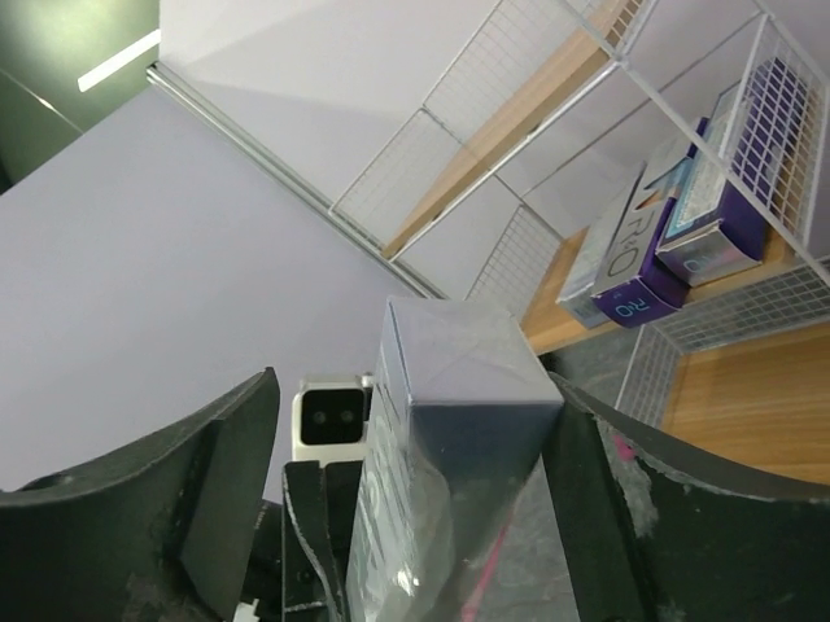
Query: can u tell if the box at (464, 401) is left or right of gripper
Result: Confirmed: right.
